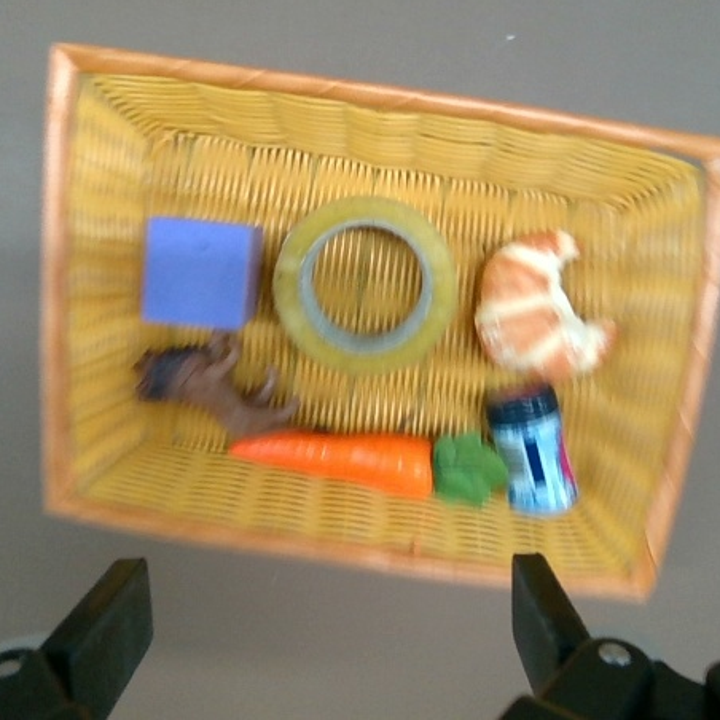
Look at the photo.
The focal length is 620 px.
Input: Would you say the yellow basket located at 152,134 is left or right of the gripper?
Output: left
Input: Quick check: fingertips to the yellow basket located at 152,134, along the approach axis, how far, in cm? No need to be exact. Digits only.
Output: 26
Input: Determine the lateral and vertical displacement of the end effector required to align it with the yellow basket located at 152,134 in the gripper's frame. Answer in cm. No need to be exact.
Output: left 13, then up 16
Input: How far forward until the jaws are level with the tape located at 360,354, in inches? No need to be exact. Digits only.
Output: 9
